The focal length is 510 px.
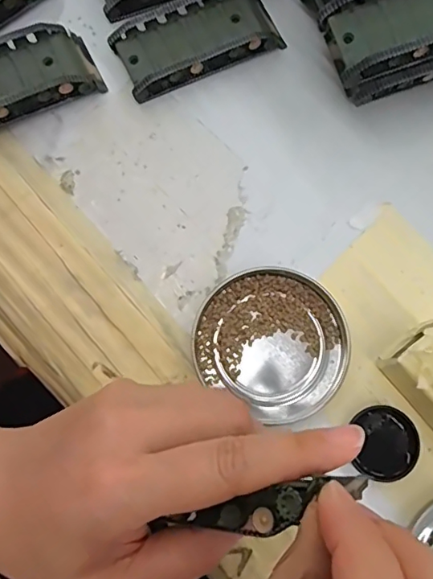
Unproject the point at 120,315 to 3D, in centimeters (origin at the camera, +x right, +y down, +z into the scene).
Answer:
(-5.1, 1.4, 27.1)

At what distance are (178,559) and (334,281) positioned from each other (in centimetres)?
15.7

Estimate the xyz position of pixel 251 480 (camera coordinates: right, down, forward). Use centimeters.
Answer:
(1.2, 6.1, 16.3)

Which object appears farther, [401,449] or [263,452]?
[401,449]

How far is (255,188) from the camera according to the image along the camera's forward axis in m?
0.290

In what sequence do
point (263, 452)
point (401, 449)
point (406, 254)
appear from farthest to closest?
point (406, 254), point (401, 449), point (263, 452)

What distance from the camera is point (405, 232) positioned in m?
0.285

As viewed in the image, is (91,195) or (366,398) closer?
(366,398)

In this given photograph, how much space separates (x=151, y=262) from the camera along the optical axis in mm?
281

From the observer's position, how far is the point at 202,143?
0.300 meters

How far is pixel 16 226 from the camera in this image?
0.914 feet

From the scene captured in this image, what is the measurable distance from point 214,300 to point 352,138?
12.9 centimetres

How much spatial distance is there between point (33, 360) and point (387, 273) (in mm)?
196

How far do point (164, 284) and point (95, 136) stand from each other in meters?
0.098

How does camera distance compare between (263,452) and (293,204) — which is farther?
(293,204)

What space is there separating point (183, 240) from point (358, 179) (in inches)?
4.23

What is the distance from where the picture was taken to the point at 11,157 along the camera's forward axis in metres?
0.292

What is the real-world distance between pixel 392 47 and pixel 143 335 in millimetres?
194

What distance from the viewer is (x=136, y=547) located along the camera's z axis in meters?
0.190

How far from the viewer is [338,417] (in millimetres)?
257

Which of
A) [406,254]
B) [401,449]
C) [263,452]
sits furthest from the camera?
[406,254]

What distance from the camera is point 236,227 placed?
284 millimetres

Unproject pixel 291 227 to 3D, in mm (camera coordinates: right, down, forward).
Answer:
(42, -35, 284)
